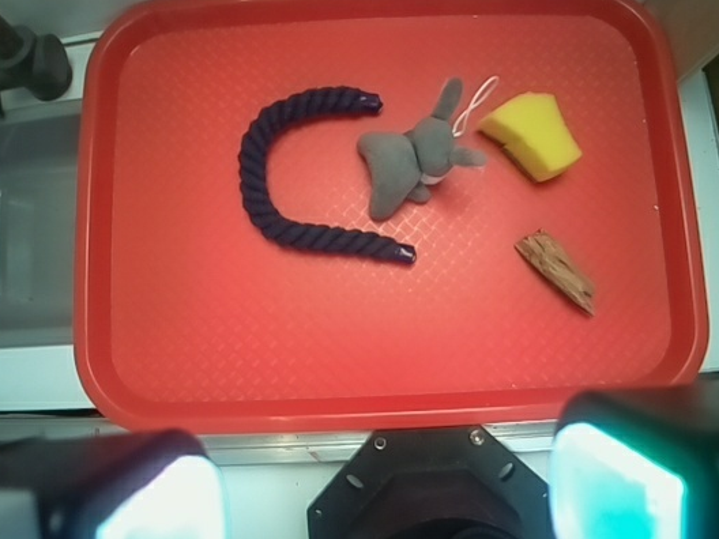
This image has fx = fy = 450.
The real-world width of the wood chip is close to 0.02 m.
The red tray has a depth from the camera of 0.29 m.
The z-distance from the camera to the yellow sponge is 0.27 m.
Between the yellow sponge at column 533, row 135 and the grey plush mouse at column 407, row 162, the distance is 0.08 m.
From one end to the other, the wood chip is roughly 0.06 m.
